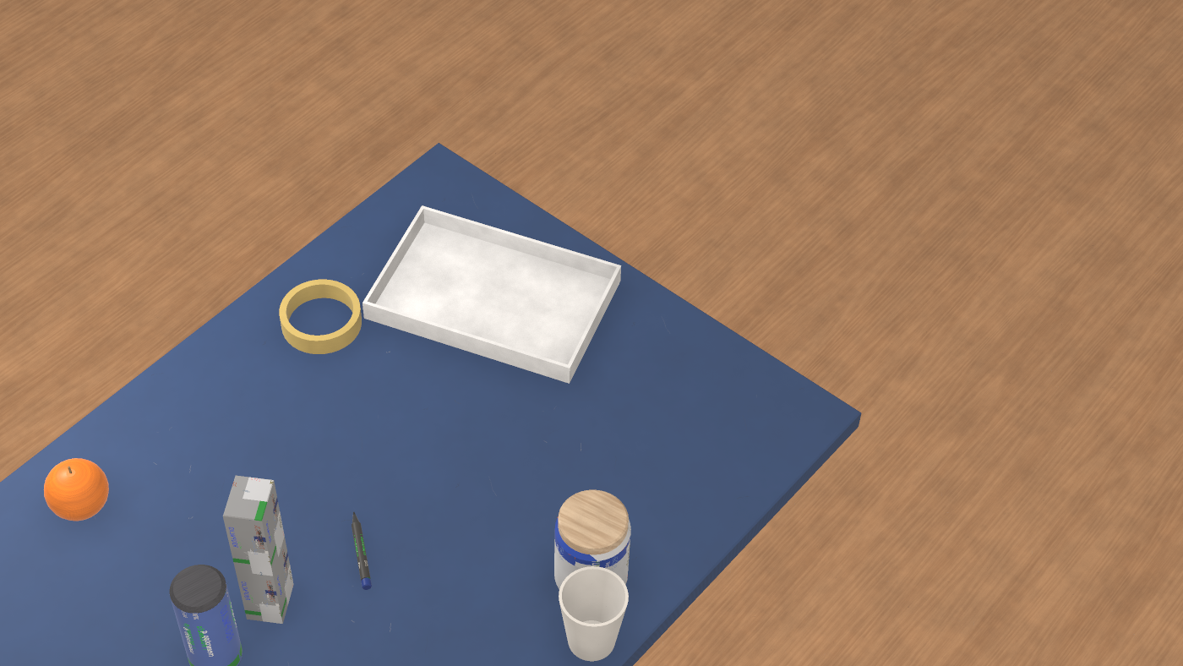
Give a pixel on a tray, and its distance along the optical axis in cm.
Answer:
[493,293], 215.8 cm

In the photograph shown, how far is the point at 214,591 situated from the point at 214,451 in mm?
294

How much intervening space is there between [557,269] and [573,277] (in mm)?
23

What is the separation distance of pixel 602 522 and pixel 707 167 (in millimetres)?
1591

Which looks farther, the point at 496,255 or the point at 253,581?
the point at 496,255

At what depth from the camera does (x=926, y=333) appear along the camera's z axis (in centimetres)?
310.0

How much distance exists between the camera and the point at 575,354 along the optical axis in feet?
6.797

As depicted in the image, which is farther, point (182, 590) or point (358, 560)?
point (358, 560)

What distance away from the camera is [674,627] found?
273.1 centimetres

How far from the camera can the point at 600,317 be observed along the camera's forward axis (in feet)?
6.996

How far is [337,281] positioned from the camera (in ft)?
7.008

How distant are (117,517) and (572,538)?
498 millimetres

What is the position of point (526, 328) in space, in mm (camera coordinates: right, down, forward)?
(-75, -5, 2126)

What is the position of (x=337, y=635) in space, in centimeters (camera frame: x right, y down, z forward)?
(-25.6, 30.5, 186.9)

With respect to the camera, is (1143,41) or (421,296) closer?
(421,296)

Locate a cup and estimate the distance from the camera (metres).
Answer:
[592,606], 1.867 metres

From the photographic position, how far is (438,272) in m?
2.177

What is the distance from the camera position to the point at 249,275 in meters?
3.146

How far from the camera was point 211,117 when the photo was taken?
3.387 meters
